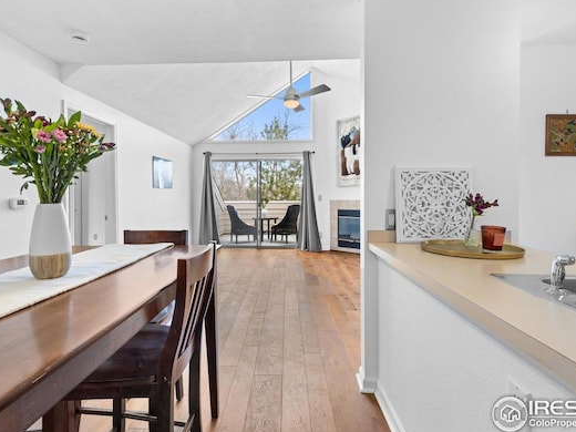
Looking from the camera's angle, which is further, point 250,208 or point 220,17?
point 250,208

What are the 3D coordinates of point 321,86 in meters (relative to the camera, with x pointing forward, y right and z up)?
(5.21, 0.46, 1.78)

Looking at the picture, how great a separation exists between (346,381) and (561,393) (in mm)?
1661

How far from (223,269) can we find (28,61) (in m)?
3.54

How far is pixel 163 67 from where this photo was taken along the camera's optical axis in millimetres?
4348

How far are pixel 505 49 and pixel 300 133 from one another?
19.7ft

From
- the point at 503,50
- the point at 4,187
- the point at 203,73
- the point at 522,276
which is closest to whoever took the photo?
the point at 522,276

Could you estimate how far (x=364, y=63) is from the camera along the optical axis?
2.13 m

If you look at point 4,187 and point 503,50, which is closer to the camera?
point 503,50

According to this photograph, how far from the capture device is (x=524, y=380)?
796mm

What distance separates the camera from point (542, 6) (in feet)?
7.62

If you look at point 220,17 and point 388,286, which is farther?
point 220,17

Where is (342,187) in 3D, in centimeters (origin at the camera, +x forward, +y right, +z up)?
(759, 109, 57)

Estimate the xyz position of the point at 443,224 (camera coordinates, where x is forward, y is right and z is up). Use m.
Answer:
(2.09, 0.85, -0.05)

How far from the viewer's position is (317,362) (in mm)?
2455

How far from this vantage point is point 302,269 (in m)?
5.65

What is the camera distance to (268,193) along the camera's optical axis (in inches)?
318

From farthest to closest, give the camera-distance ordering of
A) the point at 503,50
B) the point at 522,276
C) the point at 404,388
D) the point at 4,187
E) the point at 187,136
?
the point at 187,136, the point at 4,187, the point at 503,50, the point at 404,388, the point at 522,276

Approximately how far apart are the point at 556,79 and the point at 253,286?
3.50 m

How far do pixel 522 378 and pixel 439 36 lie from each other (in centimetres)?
189

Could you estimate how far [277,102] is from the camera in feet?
26.2

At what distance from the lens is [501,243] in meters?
1.62

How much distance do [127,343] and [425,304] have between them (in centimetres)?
109
